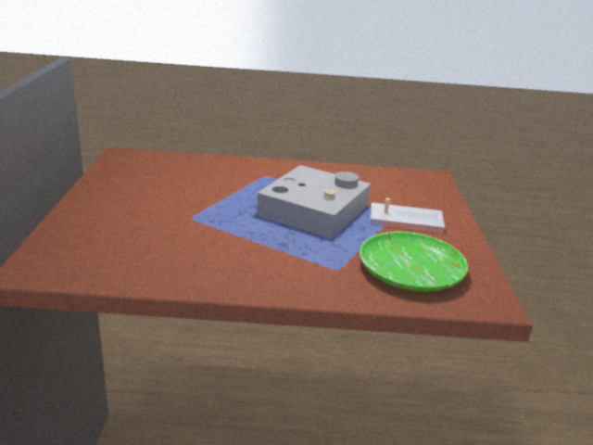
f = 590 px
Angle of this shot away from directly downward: 63 degrees
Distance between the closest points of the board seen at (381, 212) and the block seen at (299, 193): 1.0 centimeters
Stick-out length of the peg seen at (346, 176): 1.5 centimeters
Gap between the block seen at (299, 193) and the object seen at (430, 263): 6.1 centimeters
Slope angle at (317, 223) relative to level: 90 degrees
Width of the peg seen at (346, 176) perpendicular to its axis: 4.3 centimeters
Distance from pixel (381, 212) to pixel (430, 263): 16.4 centimeters
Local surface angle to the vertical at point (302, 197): 90 degrees
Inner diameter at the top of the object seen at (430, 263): 15.7 centimeters
